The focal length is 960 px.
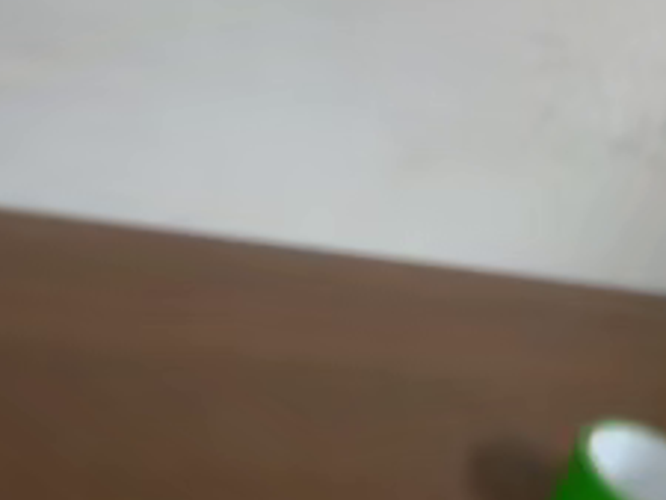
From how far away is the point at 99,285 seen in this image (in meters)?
0.60

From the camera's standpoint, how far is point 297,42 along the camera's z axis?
66.5 centimetres

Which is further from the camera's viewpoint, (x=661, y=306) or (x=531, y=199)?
(x=661, y=306)

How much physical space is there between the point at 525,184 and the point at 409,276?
12.9 centimetres

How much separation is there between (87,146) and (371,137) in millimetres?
210

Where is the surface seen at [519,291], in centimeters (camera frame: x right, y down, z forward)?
(15.6, 3.3, 81.0)

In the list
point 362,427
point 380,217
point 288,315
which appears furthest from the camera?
point 380,217

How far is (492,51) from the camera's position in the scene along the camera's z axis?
72.4 cm

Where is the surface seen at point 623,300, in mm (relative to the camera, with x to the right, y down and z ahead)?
(261, 44, 872)

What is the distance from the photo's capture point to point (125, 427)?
49.6 cm

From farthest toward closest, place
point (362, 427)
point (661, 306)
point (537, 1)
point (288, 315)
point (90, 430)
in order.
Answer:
point (661, 306)
point (537, 1)
point (288, 315)
point (362, 427)
point (90, 430)

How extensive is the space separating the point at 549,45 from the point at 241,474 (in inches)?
16.63

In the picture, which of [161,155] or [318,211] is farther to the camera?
[318,211]

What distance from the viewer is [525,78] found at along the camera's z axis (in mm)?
747

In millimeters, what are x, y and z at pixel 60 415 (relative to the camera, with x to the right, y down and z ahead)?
(-135, 82, 489)

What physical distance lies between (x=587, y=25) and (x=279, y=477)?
0.44 m

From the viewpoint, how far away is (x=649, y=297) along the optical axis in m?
0.89

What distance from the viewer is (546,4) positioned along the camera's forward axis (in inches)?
28.29

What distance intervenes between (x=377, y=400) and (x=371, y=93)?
0.23 meters

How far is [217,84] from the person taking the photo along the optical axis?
66.2cm

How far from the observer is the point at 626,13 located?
2.454 feet

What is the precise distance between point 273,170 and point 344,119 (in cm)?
6.5

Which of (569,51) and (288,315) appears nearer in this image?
(288,315)
